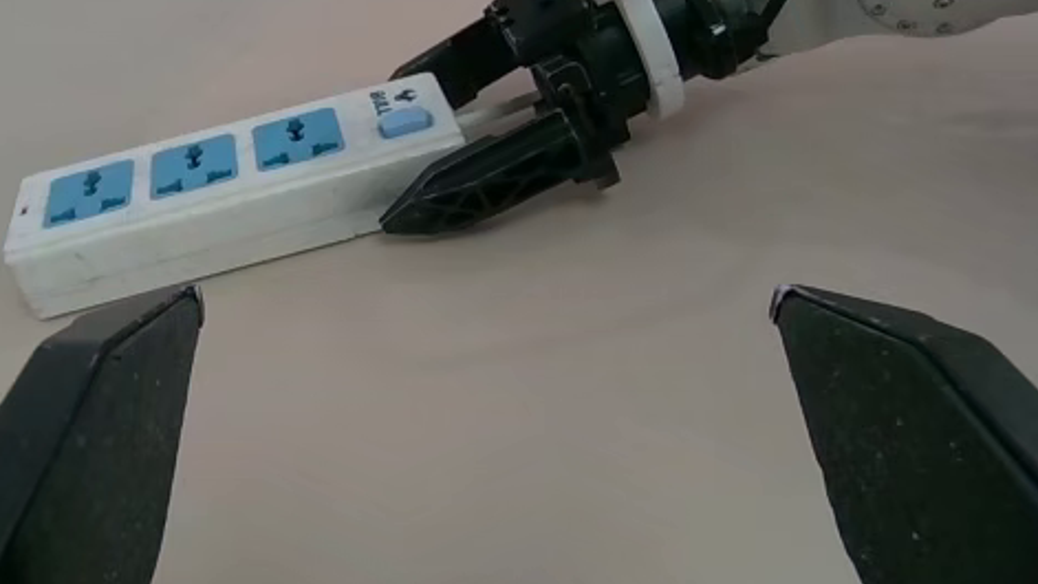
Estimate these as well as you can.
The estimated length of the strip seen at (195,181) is 17.7 centimetres.
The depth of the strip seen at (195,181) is 33.3 centimetres.
